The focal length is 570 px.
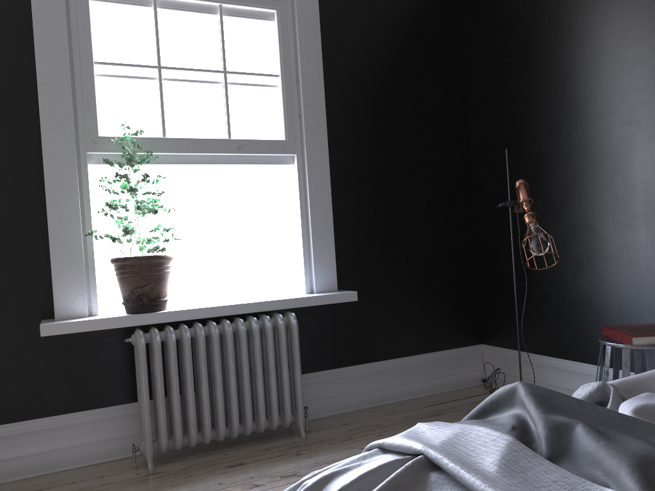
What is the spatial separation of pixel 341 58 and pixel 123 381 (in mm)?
2764

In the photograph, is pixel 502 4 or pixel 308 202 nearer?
pixel 308 202

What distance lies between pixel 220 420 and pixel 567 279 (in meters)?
2.52

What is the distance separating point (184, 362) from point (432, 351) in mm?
2088

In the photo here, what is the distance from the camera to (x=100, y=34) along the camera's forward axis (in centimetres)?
348

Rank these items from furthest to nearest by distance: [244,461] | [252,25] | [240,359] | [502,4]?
[502,4], [252,25], [240,359], [244,461]

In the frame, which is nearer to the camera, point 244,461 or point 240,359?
point 244,461

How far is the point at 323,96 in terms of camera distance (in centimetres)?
406

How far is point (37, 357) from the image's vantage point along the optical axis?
11.1 ft

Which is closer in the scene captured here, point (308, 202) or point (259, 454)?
point (259, 454)

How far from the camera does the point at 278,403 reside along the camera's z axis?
3.82 metres

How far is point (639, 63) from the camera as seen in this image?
3365 millimetres

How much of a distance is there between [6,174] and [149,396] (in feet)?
5.25

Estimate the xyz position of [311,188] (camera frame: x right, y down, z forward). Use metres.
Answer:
(-0.11, -0.48, 4.01)

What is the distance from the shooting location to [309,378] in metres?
4.11

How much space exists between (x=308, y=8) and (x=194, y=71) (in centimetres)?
96

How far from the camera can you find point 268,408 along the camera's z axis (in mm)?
3705

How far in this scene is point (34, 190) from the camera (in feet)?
11.1

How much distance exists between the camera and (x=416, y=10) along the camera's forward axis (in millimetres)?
4571

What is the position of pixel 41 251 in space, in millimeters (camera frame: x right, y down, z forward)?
(-1718, -32, 3405)

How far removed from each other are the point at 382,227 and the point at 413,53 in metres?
1.44

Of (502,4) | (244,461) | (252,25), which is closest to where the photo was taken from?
(244,461)

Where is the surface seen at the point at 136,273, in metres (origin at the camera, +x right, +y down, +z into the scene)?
(-1.12, 0.10, 3.33)
